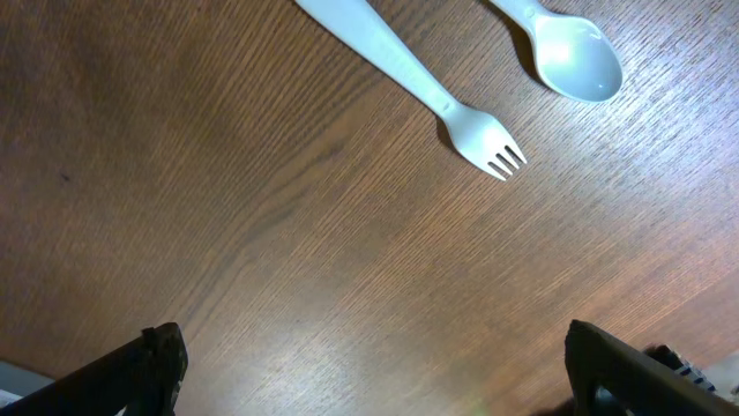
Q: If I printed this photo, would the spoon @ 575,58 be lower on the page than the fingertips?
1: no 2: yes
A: 1: no
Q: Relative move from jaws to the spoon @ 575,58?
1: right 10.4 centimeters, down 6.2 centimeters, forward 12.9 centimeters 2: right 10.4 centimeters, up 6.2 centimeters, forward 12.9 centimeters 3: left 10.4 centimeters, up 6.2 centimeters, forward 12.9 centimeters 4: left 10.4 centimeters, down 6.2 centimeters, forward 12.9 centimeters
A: 2: right 10.4 centimeters, up 6.2 centimeters, forward 12.9 centimeters
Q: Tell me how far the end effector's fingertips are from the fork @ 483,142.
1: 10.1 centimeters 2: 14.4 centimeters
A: 2: 14.4 centimeters
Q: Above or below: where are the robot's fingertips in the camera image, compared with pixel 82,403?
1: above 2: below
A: 1: above
